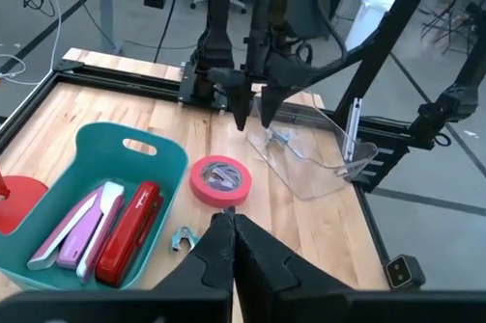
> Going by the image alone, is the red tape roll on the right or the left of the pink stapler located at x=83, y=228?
Right
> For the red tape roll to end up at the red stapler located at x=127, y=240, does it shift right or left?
Left
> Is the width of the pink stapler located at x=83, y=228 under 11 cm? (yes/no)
Yes
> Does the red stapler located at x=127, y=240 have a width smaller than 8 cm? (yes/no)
Yes
